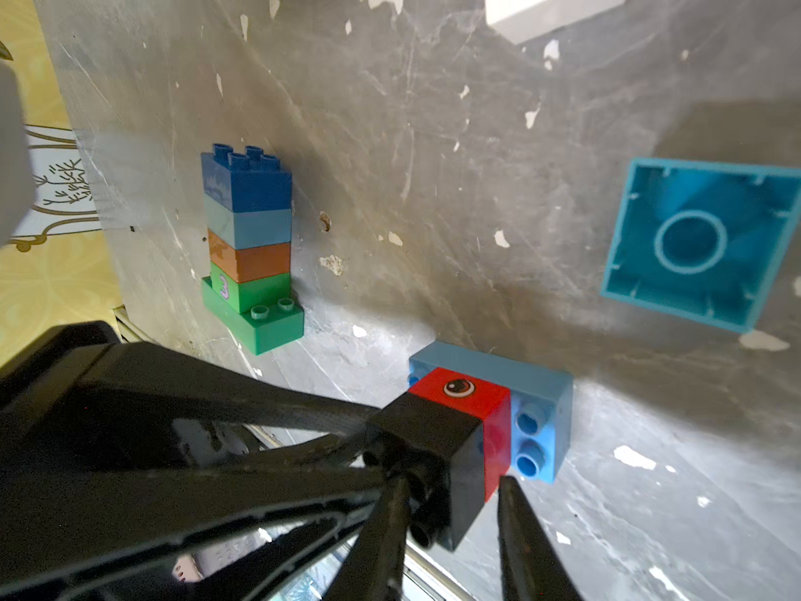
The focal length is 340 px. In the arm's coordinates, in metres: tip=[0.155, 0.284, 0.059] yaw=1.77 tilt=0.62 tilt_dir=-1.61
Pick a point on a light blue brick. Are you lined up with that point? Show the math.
Light blue brick: at (260, 228)
Where the gripper would land if lowered straight down: (448, 495)
Error right in the image ≈ -0.149 m
Error up in the image ≈ 0.054 m
Image right, in the arm's axes = (cos(yaw), sin(yaw)) = (cos(1.77), sin(1.77)) = (-0.198, 0.980)
Image up, in the arm's axes = (-sin(yaw), cos(yaw)) = (-0.980, -0.198)
Move = error right * image right + error up * image up = -0.149 * (-0.198, 0.980) + 0.054 * (-0.980, -0.198) = (-0.023, -0.157) m
New position = tip + move = (0.155, 0.284) + (-0.023, -0.157) = (0.132, 0.127) m
Length of the move = sqrt((-0.023)^2 + (-0.157)^2) = 0.159 m
Lined up (within 0.02 m)? 0.159 >= 0.02, so no
